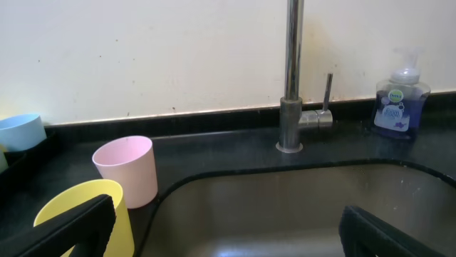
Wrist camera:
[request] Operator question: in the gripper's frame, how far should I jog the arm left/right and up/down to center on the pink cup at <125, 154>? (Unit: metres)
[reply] left: 0.152 m and down: 0.115 m
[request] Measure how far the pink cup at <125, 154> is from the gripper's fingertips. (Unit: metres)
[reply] 0.284 m
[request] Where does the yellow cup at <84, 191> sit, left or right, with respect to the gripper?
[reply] left
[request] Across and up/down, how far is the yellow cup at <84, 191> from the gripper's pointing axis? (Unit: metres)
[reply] left: 0.158 m and down: 0.102 m
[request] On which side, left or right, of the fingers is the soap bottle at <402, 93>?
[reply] right
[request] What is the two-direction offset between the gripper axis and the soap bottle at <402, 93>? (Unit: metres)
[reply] right: 0.293 m and down: 0.054 m
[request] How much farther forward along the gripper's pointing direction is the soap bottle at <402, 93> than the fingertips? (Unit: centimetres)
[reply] 31.3 cm
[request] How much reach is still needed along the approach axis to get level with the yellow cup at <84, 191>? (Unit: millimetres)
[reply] 119 mm
